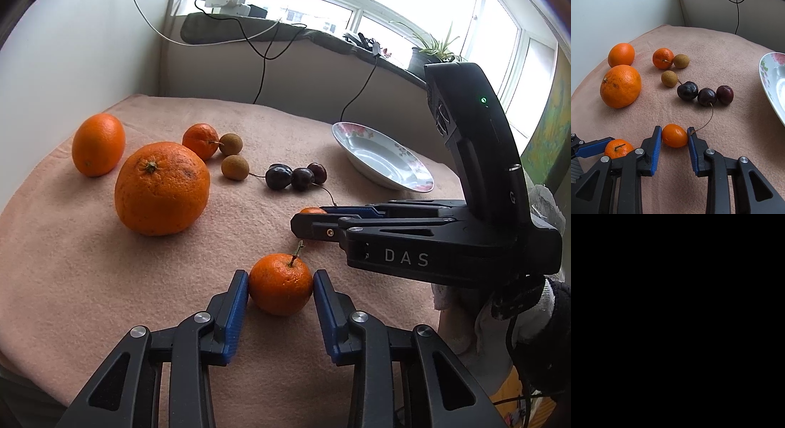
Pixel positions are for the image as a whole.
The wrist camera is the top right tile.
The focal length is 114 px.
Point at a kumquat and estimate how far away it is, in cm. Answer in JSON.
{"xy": [674, 135], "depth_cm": 10.7}
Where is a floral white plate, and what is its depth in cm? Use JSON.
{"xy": [765, 80], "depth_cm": 11.1}
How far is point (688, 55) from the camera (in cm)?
22.2
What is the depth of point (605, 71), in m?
0.270
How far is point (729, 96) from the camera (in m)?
0.129
